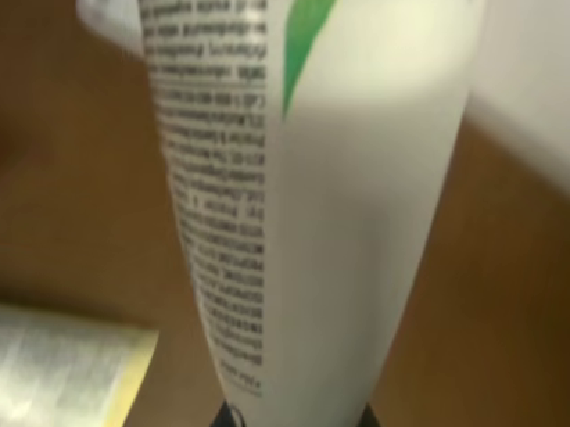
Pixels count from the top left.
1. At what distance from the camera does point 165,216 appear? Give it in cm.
Somewhere near 37 cm.
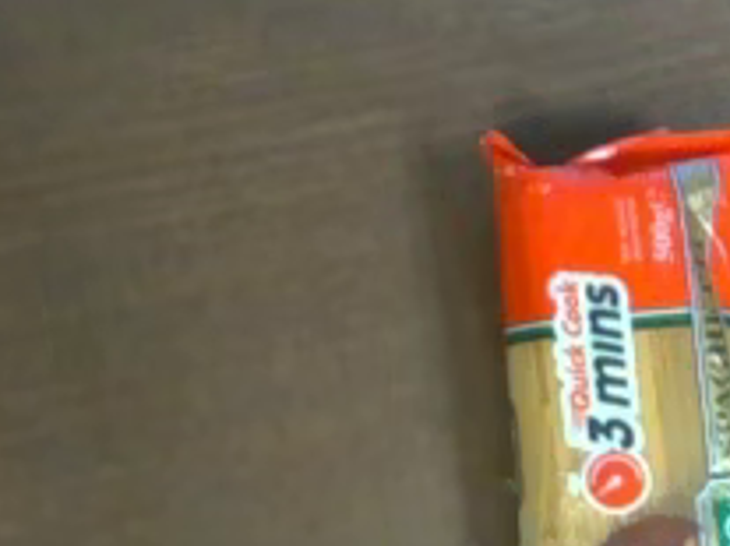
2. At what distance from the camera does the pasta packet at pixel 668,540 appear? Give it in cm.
Somewhere near 35 cm.
